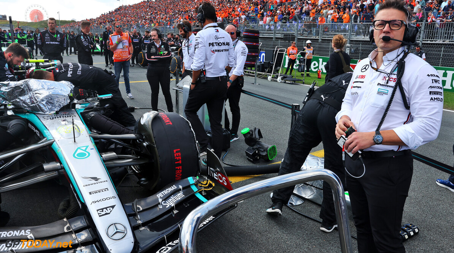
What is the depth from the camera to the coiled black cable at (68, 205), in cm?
254.3
